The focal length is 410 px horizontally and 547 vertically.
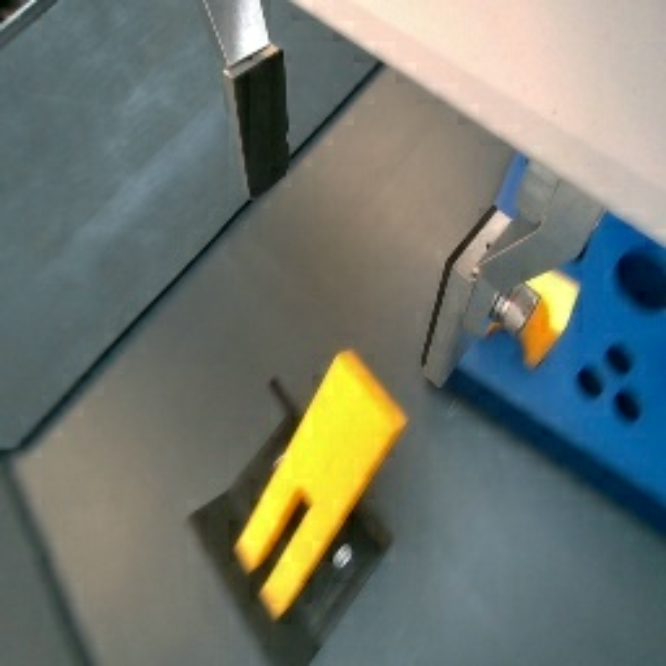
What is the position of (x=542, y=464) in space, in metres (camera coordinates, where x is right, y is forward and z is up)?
(0.179, 0.332, -0.081)

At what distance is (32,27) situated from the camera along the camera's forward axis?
1.154ft

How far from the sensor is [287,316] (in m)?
0.400

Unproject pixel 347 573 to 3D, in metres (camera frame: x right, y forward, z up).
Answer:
(0.017, 0.318, -0.142)

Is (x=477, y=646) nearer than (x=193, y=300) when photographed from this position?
Yes

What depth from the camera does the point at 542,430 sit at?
1.001 ft

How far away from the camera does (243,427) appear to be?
37.1cm

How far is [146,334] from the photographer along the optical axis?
412 mm

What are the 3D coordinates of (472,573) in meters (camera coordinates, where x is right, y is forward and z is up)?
(0.114, 0.314, -0.141)

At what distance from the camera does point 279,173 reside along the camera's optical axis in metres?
0.152

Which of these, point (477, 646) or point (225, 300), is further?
point (225, 300)

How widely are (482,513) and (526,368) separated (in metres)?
0.095

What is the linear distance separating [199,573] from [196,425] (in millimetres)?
96

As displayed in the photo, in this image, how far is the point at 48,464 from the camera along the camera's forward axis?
382 mm

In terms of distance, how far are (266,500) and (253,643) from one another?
0.093m

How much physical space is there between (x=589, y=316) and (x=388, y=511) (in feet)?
0.643

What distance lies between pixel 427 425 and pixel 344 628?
140mm

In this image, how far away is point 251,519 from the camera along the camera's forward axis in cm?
33.9

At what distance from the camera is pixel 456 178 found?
0.425 m

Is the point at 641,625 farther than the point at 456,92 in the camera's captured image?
Yes

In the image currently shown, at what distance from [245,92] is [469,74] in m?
0.083

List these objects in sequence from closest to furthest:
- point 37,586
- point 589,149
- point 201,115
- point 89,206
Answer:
point 589,149
point 37,586
point 89,206
point 201,115

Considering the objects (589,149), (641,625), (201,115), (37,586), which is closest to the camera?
(589,149)
